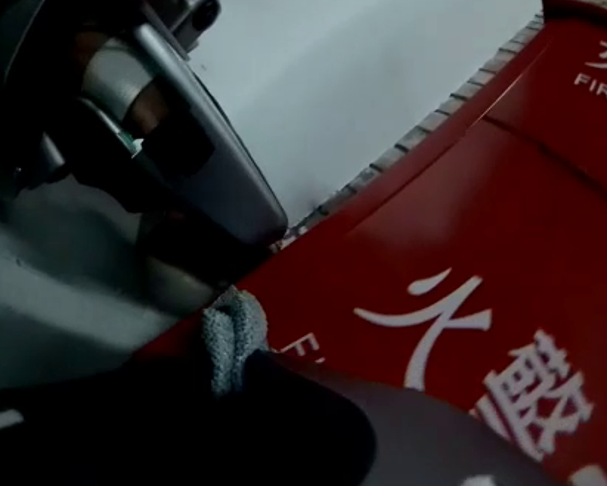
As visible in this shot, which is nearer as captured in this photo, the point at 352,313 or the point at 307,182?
the point at 352,313

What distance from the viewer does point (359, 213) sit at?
124 millimetres

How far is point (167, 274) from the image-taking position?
0.314 meters

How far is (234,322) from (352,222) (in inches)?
3.15

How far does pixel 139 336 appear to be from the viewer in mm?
200

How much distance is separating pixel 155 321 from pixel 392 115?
1.636 feet

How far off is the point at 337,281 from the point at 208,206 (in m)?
0.070

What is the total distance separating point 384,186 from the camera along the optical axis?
12.5cm

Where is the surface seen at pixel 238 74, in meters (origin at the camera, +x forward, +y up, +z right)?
(0.300, 0.274, -0.088)

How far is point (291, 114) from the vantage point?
1.112ft

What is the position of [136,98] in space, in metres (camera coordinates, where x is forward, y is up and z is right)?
(0.046, 0.044, -0.046)

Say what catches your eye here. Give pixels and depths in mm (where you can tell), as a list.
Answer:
- small grey cloth (228, 336): 95 mm
- red box (530, 257)

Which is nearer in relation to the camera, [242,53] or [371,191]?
[371,191]

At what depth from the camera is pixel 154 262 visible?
301mm

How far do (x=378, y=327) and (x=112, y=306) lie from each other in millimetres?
267

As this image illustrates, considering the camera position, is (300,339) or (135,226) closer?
(300,339)

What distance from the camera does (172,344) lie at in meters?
0.134

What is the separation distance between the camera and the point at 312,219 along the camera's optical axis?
416 millimetres
